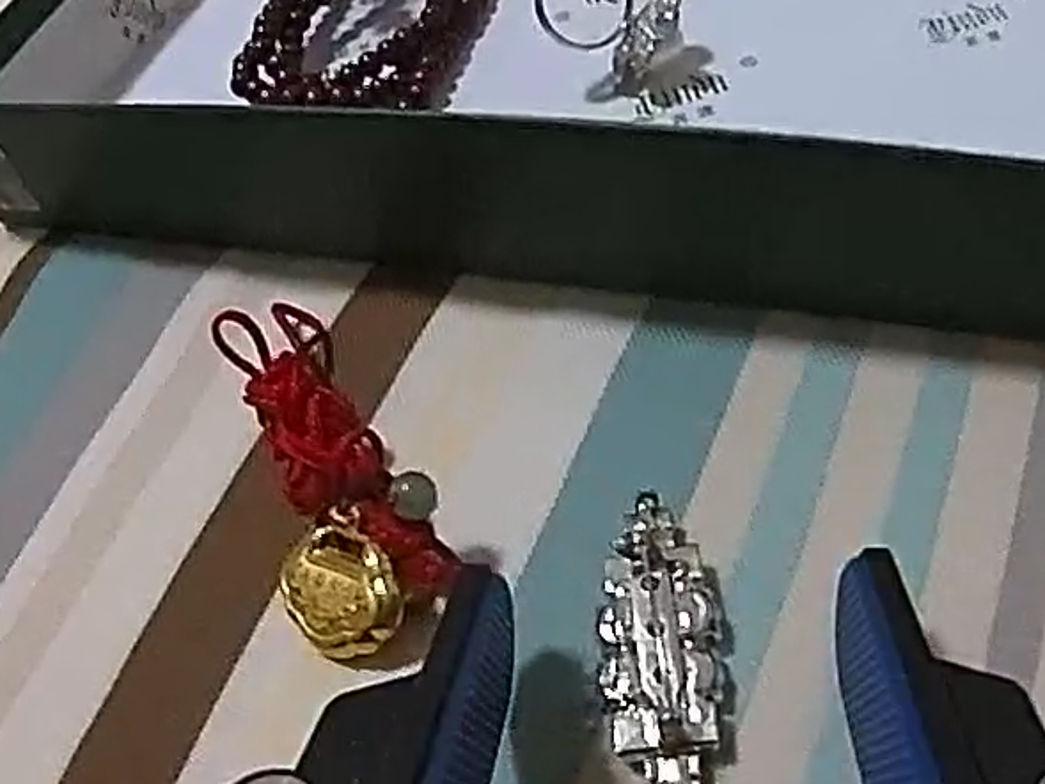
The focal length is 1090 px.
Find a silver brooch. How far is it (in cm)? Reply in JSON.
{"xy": [664, 683], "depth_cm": 12.5}
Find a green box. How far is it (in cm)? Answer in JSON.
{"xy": [882, 213], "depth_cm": 13.9}
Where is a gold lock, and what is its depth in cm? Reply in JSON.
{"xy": [332, 488], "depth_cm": 13.9}
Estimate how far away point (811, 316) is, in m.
0.161
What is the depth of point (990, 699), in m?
0.092
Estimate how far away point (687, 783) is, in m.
0.117
